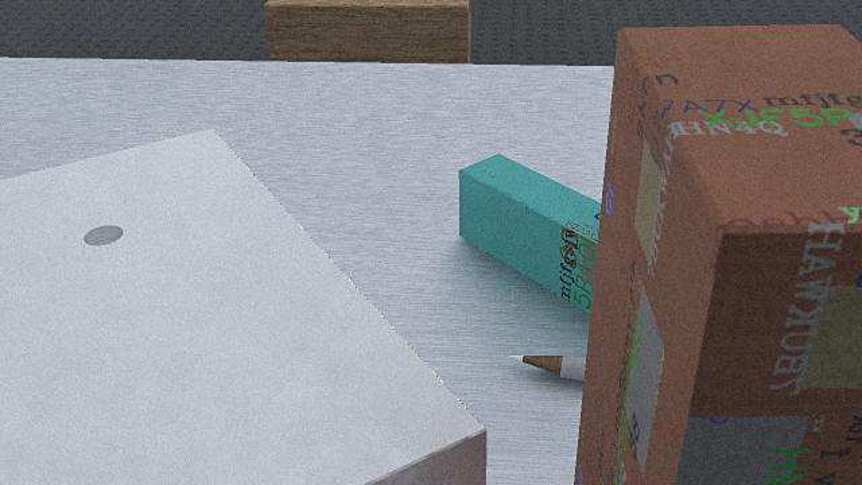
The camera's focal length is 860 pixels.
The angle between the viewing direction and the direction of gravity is 57 degrees.
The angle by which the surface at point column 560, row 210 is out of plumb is 90 degrees.
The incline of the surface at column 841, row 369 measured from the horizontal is 90 degrees.
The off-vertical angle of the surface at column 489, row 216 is 0 degrees.
